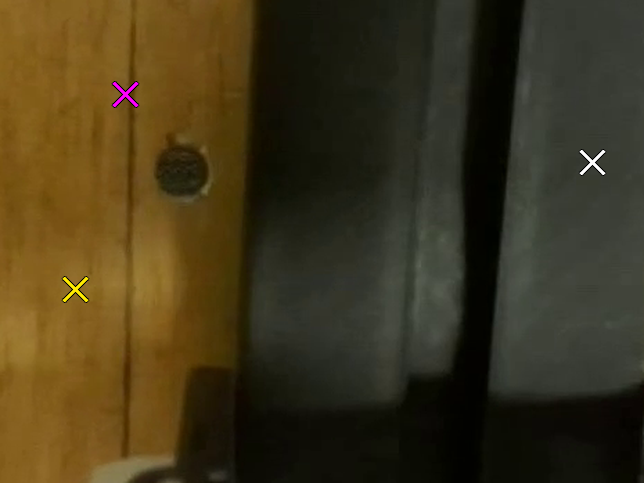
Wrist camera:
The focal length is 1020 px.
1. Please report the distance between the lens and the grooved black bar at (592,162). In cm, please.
15.5
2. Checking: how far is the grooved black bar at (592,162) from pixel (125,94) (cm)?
7.6
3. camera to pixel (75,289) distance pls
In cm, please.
17.2
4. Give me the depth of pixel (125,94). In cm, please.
17.1
